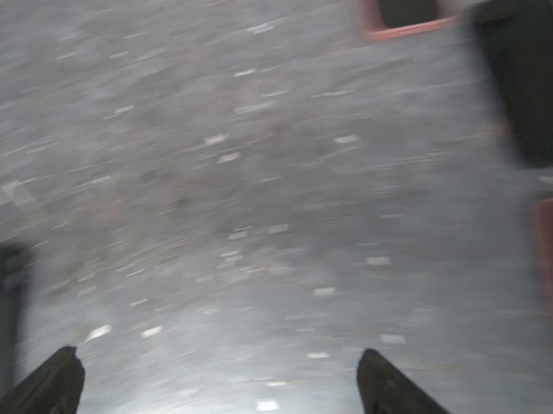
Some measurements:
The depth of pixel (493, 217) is 0.272 metres.
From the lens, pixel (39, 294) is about 0.245 metres away.
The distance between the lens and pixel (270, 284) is 0.255 metres.
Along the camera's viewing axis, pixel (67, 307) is 0.244 metres out.
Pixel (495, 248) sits 0.267 metres from the camera.
